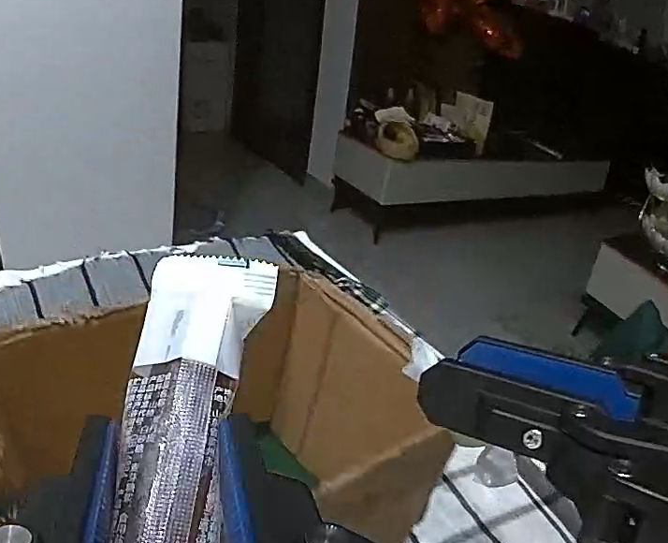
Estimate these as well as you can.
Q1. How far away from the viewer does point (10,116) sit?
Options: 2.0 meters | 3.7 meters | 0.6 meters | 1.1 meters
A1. 1.1 meters

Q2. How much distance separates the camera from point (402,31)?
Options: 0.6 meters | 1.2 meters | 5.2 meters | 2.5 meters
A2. 2.5 meters

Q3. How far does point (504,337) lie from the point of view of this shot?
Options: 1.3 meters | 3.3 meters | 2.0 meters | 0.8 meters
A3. 2.0 meters

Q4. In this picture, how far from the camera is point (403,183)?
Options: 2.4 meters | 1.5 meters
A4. 2.4 meters

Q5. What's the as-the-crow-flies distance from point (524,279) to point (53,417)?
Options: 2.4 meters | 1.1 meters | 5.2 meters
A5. 2.4 meters

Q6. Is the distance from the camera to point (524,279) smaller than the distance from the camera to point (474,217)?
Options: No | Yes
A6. Yes

